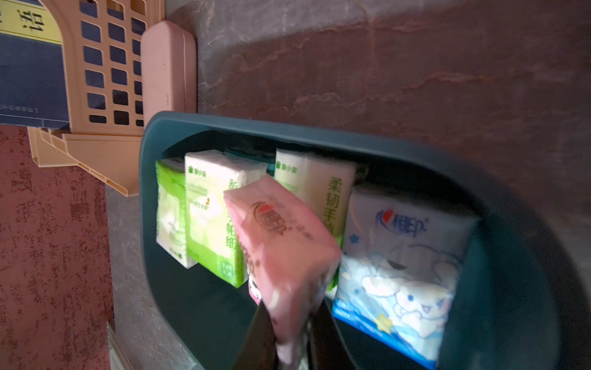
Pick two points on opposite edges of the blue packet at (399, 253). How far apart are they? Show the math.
Real span ≈ 7.3 cm
Edges: (375, 338), (417, 195)
Apparent span = √((417 - 375)² + (338 - 195)²) = 149 px
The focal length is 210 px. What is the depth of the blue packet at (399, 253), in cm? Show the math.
Distance from the camera = focal length × real span / apparent span = 210 × 7.3 / 149 = 10.3 cm
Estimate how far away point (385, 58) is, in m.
0.121
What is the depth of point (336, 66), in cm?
13.8
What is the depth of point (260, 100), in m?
0.179
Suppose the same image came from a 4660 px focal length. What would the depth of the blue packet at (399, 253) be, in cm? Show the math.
Distance from the camera = focal length × real span / apparent span = 4660 × 7.3 / 149 = 228.3 cm
